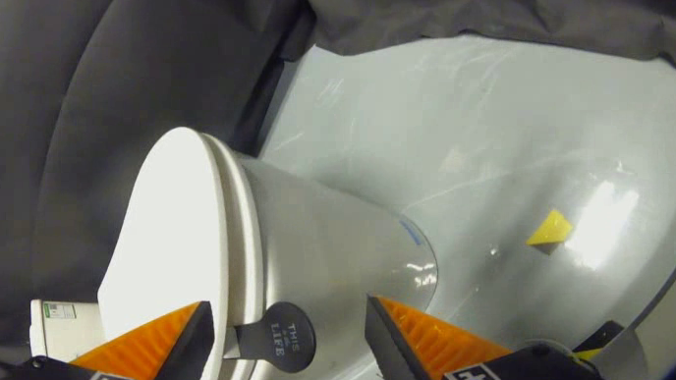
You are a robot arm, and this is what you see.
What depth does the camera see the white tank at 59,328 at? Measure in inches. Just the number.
13.6

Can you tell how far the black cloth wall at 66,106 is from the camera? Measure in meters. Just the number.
0.490

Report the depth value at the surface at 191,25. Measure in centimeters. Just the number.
61.2

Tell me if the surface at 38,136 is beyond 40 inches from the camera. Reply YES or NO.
NO

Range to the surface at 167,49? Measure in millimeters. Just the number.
610

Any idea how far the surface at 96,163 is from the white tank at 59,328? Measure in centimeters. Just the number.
49.1

